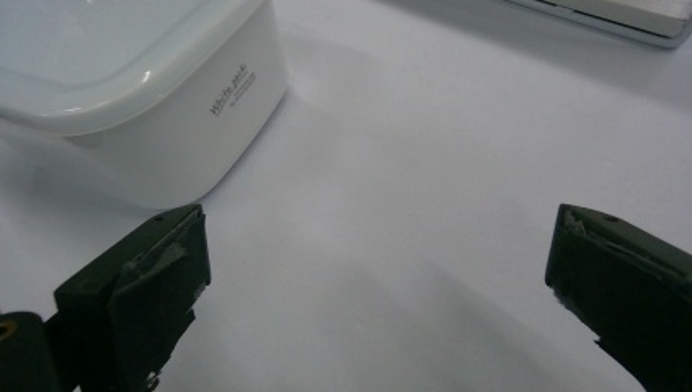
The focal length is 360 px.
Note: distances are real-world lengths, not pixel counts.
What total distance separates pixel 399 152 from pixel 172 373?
124 mm

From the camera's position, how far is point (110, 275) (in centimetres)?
6.0

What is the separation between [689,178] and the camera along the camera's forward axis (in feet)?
0.464

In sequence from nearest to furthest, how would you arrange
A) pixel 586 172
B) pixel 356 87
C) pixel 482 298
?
pixel 482 298 < pixel 586 172 < pixel 356 87

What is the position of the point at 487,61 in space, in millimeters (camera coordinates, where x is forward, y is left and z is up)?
(193, -78, 74)

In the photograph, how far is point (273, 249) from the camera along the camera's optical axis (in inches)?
5.61

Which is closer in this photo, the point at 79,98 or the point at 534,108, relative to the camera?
the point at 79,98

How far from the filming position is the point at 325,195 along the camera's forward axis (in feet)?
0.506

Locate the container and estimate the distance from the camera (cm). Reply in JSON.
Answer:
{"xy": [149, 90], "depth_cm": 10.9}

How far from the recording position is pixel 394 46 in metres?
0.209

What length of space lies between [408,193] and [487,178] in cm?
3.4

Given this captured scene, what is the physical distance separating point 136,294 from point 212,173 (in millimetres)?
100

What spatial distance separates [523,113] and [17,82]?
19.7cm

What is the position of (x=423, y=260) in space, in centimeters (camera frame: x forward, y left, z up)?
(13.4, -3.0, -2.4)

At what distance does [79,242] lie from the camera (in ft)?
0.501

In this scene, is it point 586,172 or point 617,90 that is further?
point 617,90

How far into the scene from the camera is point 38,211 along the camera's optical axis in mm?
164

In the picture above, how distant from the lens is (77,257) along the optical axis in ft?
0.488
